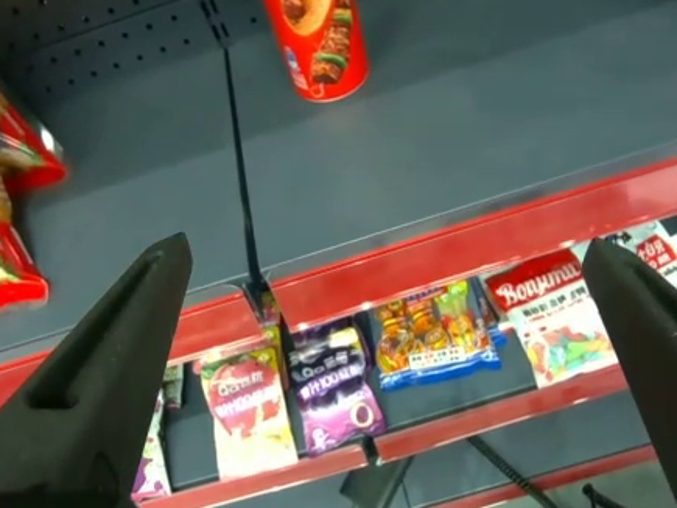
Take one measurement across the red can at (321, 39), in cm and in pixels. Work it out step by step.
Physical span ≈ 6.3 cm
Edge pixels: (280, 47), (361, 32)
Span in the image = √((361 - 280)² + (47 - 32)²) = 82 px
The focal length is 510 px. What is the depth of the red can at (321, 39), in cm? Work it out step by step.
Distance = focal length · physical span / span in the image = 510 · 6.3 / 82 = 39.2 cm
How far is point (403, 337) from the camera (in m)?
0.693
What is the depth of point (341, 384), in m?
0.694
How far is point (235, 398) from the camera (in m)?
0.702
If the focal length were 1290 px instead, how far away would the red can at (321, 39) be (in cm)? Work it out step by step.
Distance = focal length · physical span / span in the image = 1290 · 6.3 / 82 = 99.1 cm
